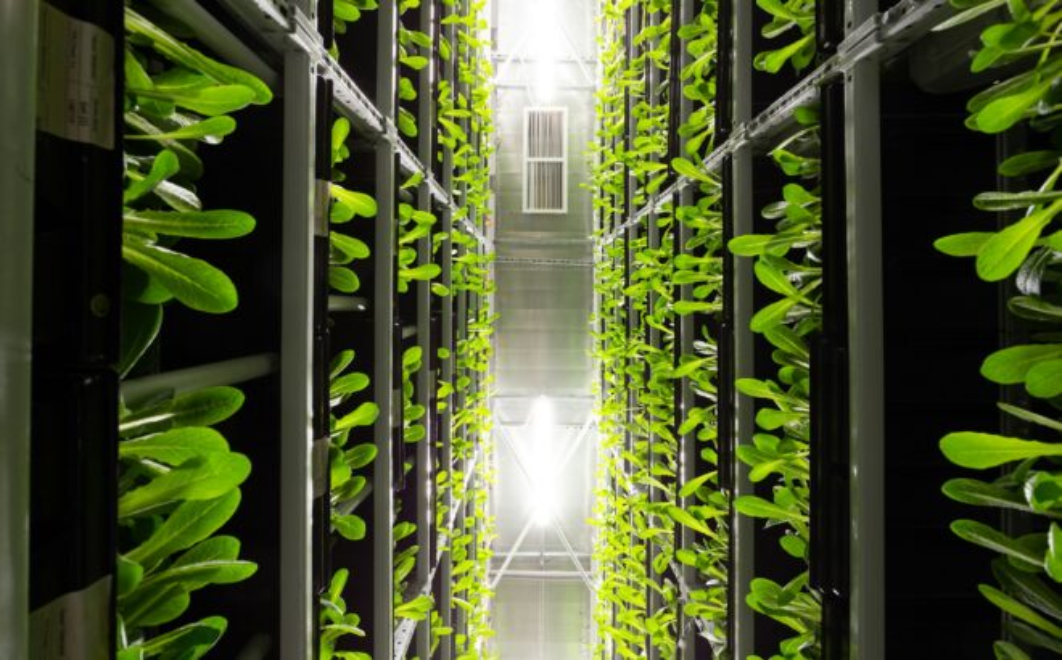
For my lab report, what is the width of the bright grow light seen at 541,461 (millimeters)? 154 mm
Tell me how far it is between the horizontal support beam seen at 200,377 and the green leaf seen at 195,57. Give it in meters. 0.385 m
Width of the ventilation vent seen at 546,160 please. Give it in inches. 9.1 in
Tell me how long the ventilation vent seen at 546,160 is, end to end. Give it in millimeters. 548 mm
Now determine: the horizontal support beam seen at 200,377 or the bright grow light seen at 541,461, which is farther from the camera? the bright grow light
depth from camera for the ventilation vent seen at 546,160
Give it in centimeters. 456.7 cm
